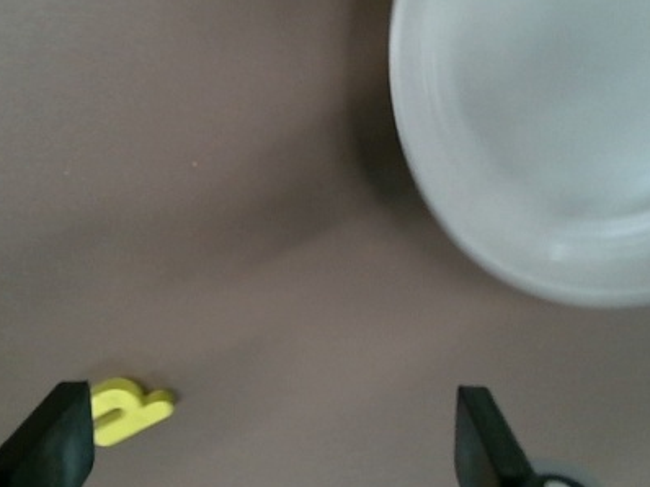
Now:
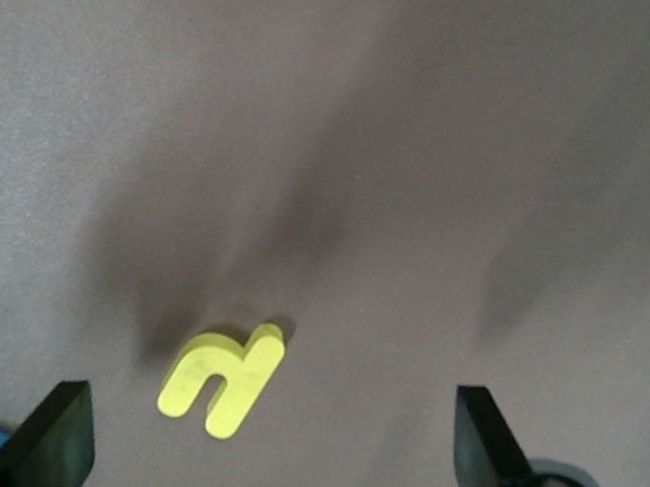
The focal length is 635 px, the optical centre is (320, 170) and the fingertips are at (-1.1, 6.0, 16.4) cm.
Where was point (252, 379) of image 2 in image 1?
[141, 420]
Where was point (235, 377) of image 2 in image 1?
[131, 414]
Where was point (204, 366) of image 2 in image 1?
[116, 401]
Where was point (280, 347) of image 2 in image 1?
[169, 409]
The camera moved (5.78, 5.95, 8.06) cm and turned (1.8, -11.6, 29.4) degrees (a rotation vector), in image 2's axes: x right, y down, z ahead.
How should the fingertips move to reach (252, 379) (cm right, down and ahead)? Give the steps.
Same point in image 1: (141, 420)
Lens distortion: small
Corrected for the turn = (141, 420) rotated by (-1.8, 11.6, -29.4) degrees = (416, 462)
Shift in x = 416 − 252 = 164 px
Pixels from centre = 416 − 320 = 96 px
Depth = (focal length × move right − pixels from centre × move ahead) / shift = (635 × 5.78 − 96 × 8.06) / 164 = (3670.3 − 773.76) / 164 = 2896.54 / 164 = 17.7 cm
Right of the camera = (x − centre x) × depth / focal length = (252 − 320) × 17.7 / 635 = -1.9 cm
Down from the camera = (y − centre y) × depth / focal length = (379 − 170) × 17.7 / 635 = 5.8 cm
From the fingertips = (right, down, depth) − fingertips = (-1.9, 5.8, 17.7) − (-1.1, 6.0, 16.4) = (-0.8, -0.2, 1.3) cm
Between the fingers? maybe
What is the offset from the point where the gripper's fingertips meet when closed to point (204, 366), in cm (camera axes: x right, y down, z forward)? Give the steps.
Same point in image 1: (116, 401)
Lens distortion: small
Corrected for the turn = (116, 401) rotated by (-1.8, 11.6, -29.4) degrees = (385, 455)
Shift in x = 385 − 204 = 181 px
Pixels from centre = 385 − 320 = 65 px
Depth = (focal length × move right − pixels from centre × move ahead) / shift = (635 × 5.78 − 65 × 8.06) / 181 = (3670.3 − 523.9) / 181 = 3146.4 / 181 = 17.4 cm
Right of the camera = (x − centre x) × depth / focal length = (204 − 320) × 17.4 / 635 = -3.2 cm
Down from the camera = (y − centre y) × depth / focal length = (366 − 170) × 17.4 / 635 = 5.4 cm
From the fingertips = (right, down, depth) − fingertips = (-3.2, 5.4, 17.4) − (-1.1, 6.0, 16.4) = (-2.1, -0.6, 1.0) cm
Between the fingers? maybe
